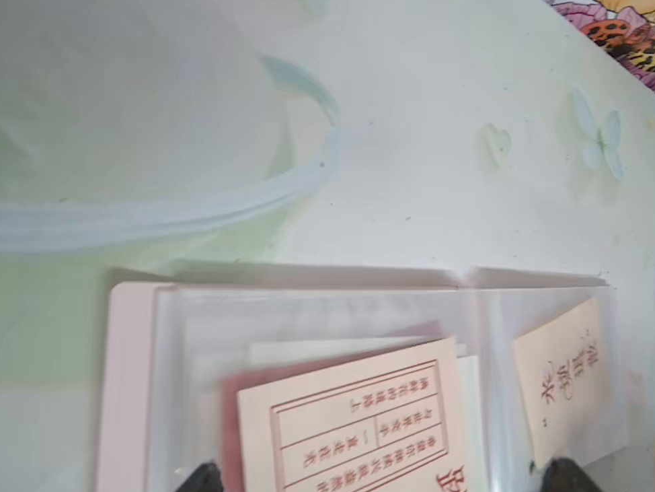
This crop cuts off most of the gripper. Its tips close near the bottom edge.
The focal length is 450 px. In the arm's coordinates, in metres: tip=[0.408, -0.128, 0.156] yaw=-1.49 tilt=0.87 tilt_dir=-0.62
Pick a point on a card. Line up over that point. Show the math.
Card: pixel (362, 458)
Going straight down, the gripper lands at: (198, 392)
Error right in the image ≈ 0.084 m
Error up in the image ≈ -0.039 m
Image right, in the arm's axes = (cos(yaw), sin(yaw)) = (cos(-1.49), sin(-1.49)) = (0.081, -0.997)
Image up, in the arm's axes = (-sin(yaw), cos(yaw)) = (0.997, 0.081)
Move = error right × image right + error up × image up = 0.084 × (0.081, -0.997) + (-0.039) × (0.997, 0.081) = (-0.032, -0.087) m
New position = tip + move = (0.408, -0.128) + (-0.032, -0.087) = (0.376, -0.215) m
Length of the move = √((-0.032)² + (-0.087)²) = 0.093 m
Already lined up (within 0.02 m)? 0.093 ≥ 0.02, so no
